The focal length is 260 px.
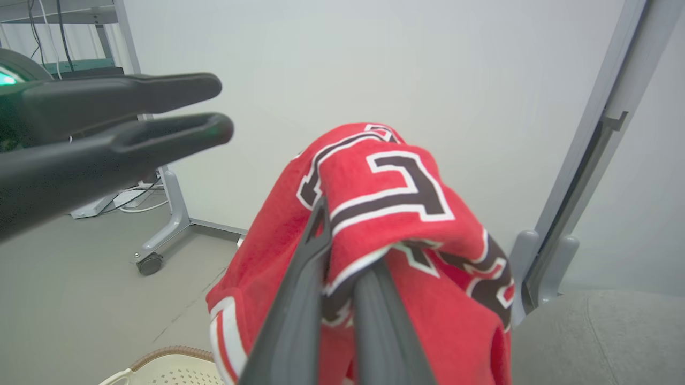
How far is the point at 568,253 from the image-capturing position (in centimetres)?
53.8

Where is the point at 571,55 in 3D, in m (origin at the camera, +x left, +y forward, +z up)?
(-0.369, 0.397, 0.215)

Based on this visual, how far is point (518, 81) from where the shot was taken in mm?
434

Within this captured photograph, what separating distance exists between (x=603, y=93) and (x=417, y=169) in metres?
0.54

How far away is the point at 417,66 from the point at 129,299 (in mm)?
872

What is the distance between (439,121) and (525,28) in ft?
0.63

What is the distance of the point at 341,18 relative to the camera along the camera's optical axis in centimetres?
46.7

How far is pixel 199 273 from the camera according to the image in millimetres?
739

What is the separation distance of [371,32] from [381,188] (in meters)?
0.48

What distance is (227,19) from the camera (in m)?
0.52

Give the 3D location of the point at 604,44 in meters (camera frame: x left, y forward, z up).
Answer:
(-0.410, 0.377, 0.227)

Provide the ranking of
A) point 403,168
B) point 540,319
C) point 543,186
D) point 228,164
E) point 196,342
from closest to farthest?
1. point 403,168
2. point 540,319
3. point 543,186
4. point 196,342
5. point 228,164

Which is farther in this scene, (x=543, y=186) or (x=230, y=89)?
(x=230, y=89)

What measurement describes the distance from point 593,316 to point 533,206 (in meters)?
0.30

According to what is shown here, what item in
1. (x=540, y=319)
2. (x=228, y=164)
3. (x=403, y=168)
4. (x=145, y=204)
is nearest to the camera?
(x=403, y=168)

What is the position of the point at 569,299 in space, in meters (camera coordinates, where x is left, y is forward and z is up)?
(-0.286, 0.311, -0.136)

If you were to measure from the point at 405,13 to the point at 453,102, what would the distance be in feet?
0.57

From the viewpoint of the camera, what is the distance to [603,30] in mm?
370

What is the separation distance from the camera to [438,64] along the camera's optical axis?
1.500 ft

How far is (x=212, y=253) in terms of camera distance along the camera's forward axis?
2.666ft

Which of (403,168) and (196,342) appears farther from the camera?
(196,342)

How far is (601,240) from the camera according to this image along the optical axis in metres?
0.51

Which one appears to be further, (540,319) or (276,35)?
(276,35)
